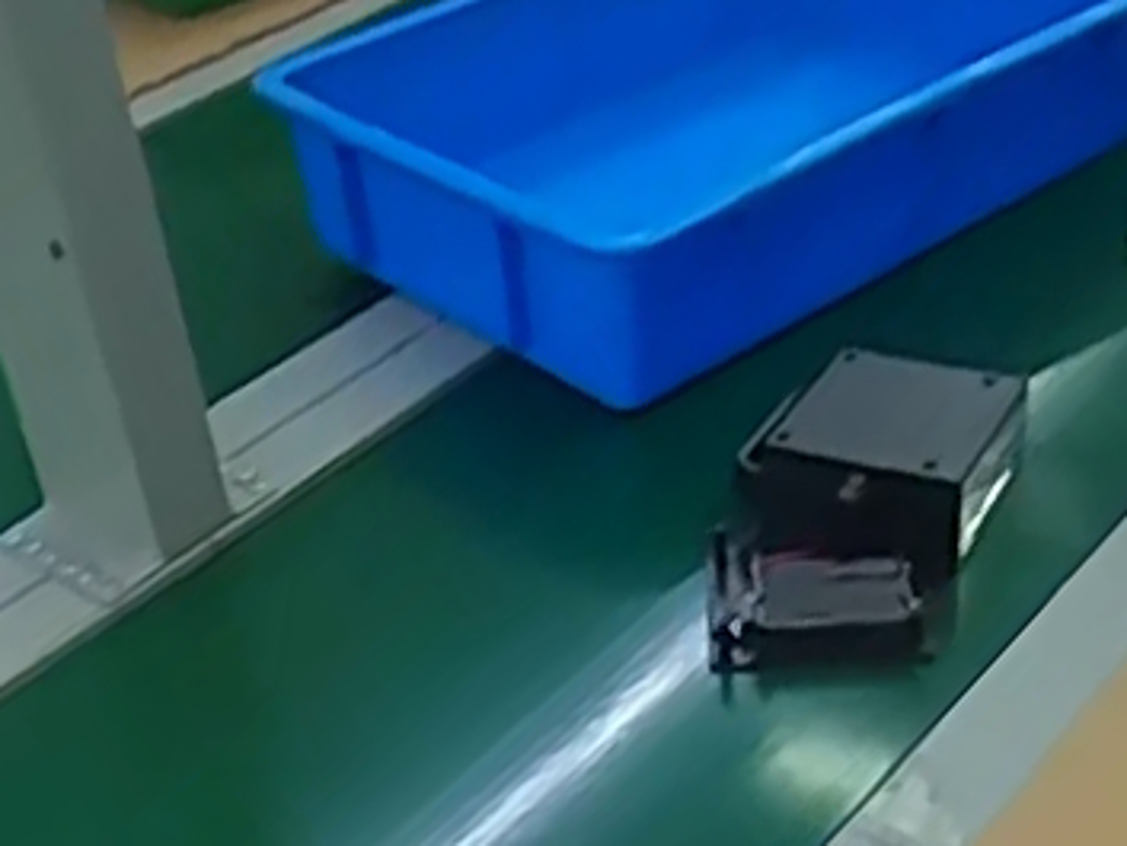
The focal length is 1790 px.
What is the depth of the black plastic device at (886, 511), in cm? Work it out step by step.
Endpoints: (866, 349), (868, 650)
Actual span ~ 11.6 cm
Span in the image = sqrt((868 - 866)**2 + (650 - 349)**2) = 301 px
Distance = focal length * actual span / span in the image = 1790 * 11.6 / 301 = 69.0 cm
